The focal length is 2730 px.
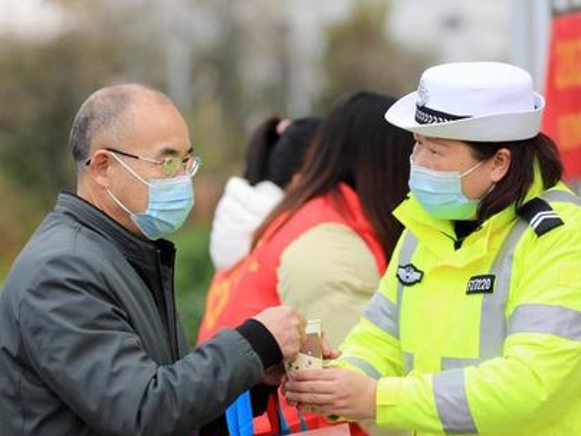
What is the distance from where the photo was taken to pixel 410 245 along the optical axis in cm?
677

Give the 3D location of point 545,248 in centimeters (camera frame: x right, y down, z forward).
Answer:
(57, 7, 609)

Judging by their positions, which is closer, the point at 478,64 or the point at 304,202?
the point at 478,64

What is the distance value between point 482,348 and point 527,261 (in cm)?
23

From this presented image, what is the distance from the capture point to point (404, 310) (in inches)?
259

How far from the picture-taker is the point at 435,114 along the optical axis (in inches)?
250

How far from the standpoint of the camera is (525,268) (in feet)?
20.2

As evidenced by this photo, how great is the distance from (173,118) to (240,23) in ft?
238

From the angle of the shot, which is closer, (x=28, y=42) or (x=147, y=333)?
(x=147, y=333)

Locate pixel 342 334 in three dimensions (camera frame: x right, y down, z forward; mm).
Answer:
(154, 341, 7984)

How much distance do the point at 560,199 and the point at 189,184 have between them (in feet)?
2.89

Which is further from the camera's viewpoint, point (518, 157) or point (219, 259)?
point (219, 259)

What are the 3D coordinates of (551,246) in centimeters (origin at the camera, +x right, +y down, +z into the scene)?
(58, 6, 608)

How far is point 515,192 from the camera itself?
6308mm

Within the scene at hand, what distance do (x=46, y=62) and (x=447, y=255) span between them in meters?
56.0

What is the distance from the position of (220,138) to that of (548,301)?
58.6m

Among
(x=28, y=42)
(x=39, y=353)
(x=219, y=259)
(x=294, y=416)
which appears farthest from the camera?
(x=28, y=42)

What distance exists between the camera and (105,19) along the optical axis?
6656cm

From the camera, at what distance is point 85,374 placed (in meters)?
5.75

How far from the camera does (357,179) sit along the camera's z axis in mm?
8422

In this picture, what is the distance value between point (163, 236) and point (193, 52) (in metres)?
67.0

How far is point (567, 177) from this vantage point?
38.7 feet

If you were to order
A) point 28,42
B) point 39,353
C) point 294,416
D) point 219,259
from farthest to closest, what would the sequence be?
1. point 28,42
2. point 219,259
3. point 294,416
4. point 39,353
